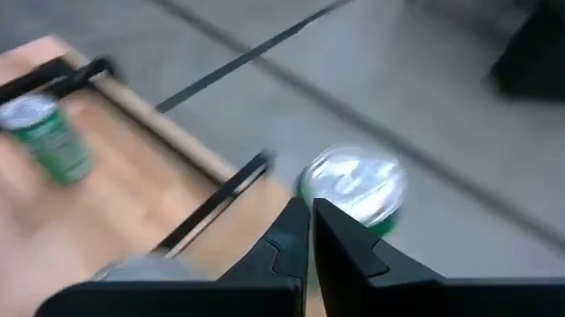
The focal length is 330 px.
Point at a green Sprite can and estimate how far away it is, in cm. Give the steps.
Pixel: (30, 116)
Endpoints: (31, 151), (64, 117)
Span in pixels = sqrt((64 - 31)^2 + (151 - 117)^2) = 47 px
Actual span ≈ 5.6 cm
Distance from the camera = focal length * actual span / span in pixels = 330 * 5.6 / 47 = 39.3 cm
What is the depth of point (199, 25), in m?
2.195
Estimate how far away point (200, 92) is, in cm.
182.4
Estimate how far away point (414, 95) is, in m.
1.941
